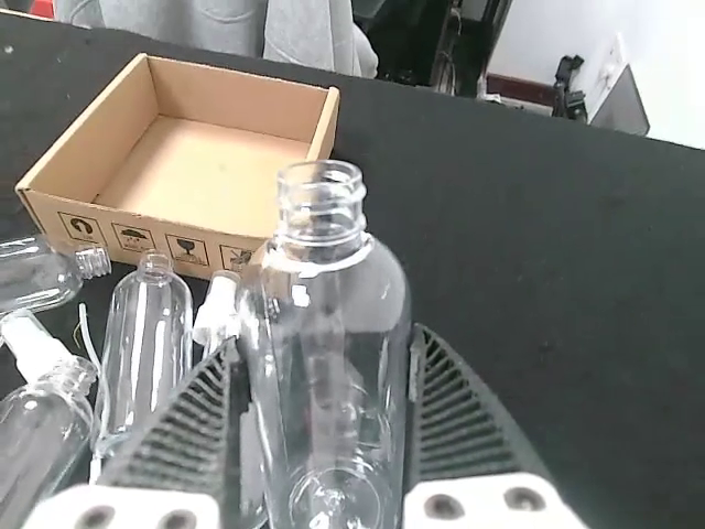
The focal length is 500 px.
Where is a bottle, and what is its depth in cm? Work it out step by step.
Position in the image: (324, 305)
Endpoints: (238, 344), (409, 344)
Span in the image = 409 - 238 = 171 px
Real span ≈ 4.1 cm
Depth = focal length · real span / span in the image = 500 · 4.1 / 171 = 12.0 cm
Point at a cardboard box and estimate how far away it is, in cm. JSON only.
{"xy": [170, 160], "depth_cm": 37.1}
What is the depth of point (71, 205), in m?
0.28
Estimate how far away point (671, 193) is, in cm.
38.5
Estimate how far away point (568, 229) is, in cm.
35.4
